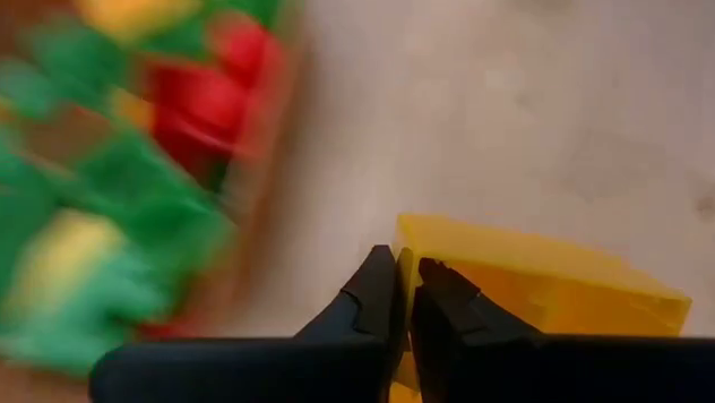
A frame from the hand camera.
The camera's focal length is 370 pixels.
The camera is separated from point (109, 88) by 0.19 meters.
Point (56, 350) is at a depth of 0.15 meters.
Point (318, 77) lies at roughly 0.24 meters from the camera.
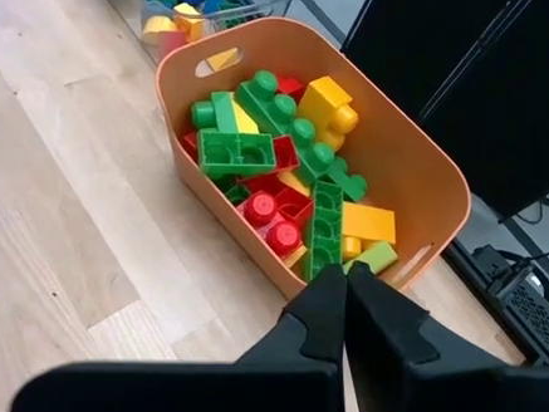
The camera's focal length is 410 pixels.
The camera is separated from point (206, 44) by 0.38 meters.
Point (447, 275) is at a depth of 0.45 meters.
Point (214, 261) lies at roughly 0.40 meters from the camera.
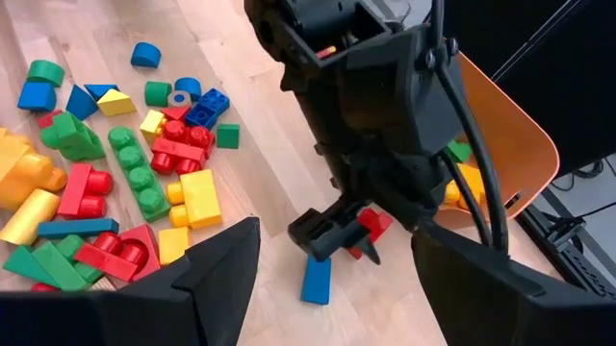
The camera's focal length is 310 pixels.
The camera is separated from point (454, 252) by 0.08 meters.
Point (38, 64) is at a depth of 0.42 meters.
Point (440, 87) lies at roughly 0.18 meters from the camera.
